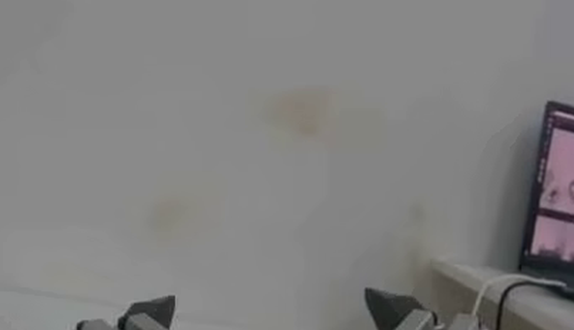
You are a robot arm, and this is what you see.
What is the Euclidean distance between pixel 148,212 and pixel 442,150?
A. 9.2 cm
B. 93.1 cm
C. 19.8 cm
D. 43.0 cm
D. 43.0 cm
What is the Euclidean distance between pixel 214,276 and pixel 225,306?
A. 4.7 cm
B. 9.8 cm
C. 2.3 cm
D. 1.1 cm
A. 4.7 cm
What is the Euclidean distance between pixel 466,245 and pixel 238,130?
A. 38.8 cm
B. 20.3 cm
A. 38.8 cm
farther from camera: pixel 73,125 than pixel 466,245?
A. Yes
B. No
B. No
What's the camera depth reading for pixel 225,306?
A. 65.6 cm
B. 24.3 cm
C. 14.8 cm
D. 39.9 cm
A. 65.6 cm
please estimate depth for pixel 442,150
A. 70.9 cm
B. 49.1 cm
A. 70.9 cm
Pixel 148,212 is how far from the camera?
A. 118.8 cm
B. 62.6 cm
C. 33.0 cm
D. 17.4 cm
B. 62.6 cm
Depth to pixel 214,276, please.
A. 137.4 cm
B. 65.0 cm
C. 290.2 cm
B. 65.0 cm
